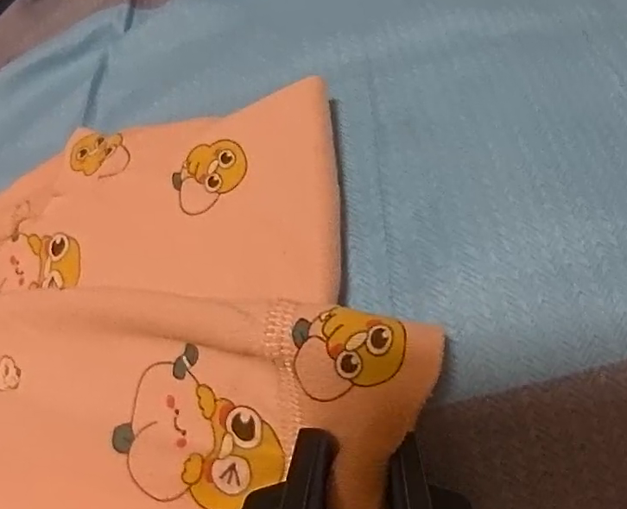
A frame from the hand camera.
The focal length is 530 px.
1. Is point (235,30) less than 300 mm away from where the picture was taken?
yes
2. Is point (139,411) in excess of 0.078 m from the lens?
yes
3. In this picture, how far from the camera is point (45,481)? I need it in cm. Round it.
It's about 13 cm away.
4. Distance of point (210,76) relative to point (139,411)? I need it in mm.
I'd say 145 mm.
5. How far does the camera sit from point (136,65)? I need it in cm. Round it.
I'd estimate 24 cm.
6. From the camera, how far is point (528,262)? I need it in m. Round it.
It's roughly 0.13 m from the lens.
